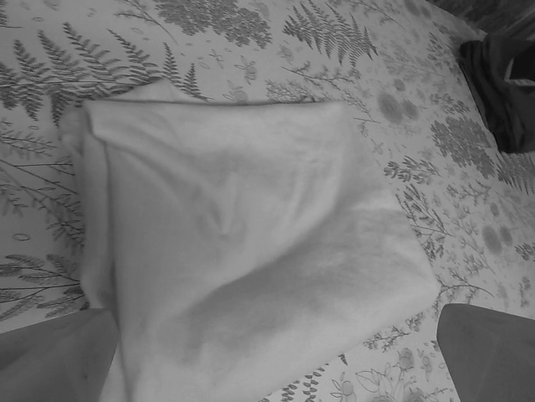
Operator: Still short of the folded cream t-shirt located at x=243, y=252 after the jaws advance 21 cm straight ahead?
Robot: no
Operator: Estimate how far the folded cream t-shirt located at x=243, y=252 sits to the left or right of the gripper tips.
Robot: Probably 2.1 cm left.
